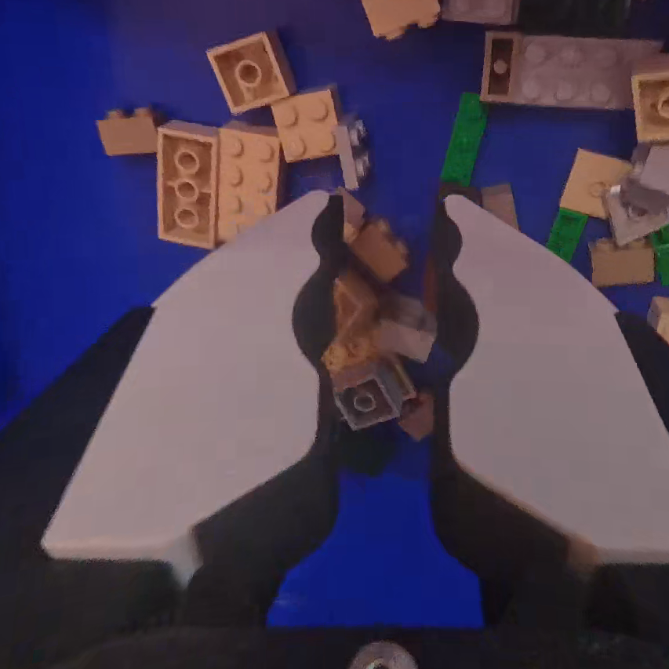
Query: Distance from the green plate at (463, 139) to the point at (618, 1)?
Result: 47 millimeters
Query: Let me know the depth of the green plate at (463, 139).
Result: 152 millimeters
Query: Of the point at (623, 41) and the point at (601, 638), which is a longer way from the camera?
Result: the point at (623, 41)
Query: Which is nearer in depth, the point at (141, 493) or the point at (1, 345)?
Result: the point at (141, 493)
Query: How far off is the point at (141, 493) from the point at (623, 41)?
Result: 130 millimeters
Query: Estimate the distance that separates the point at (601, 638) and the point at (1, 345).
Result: 219 millimeters
